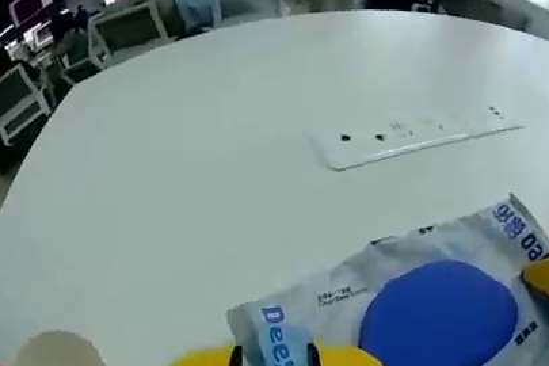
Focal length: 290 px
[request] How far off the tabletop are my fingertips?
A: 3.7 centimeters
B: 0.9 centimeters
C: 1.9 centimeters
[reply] A
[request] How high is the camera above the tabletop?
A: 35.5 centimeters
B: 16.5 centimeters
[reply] B
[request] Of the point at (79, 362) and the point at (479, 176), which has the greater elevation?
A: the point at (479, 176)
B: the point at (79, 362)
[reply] B
